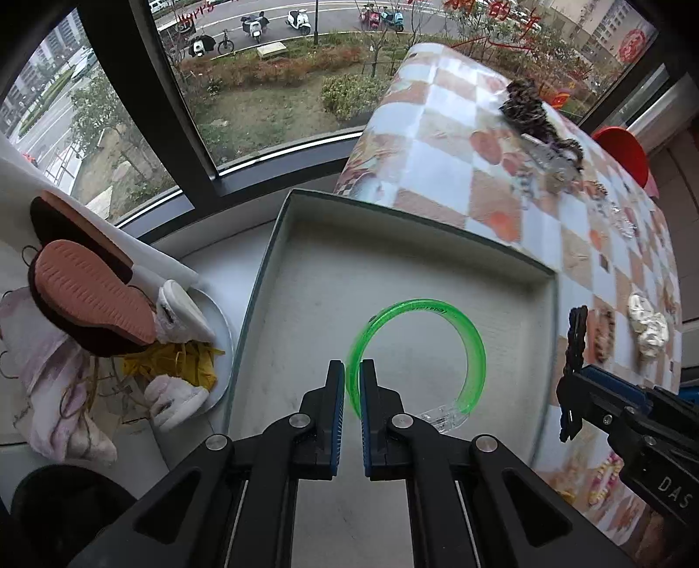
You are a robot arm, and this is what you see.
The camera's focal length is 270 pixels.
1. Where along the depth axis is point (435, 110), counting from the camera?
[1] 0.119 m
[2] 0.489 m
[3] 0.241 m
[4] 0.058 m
[3]
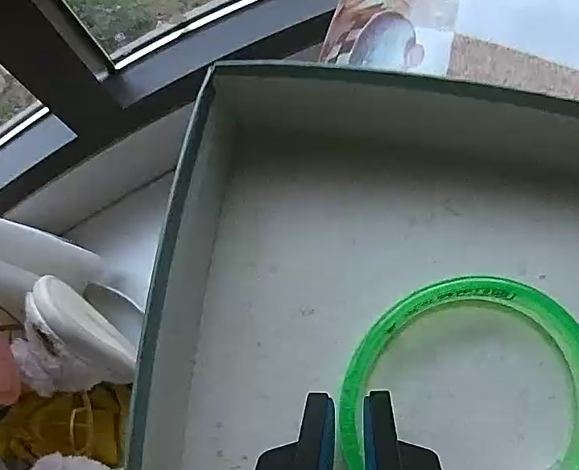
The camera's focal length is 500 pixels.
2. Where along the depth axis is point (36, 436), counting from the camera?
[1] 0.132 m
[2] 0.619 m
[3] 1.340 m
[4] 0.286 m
[2]
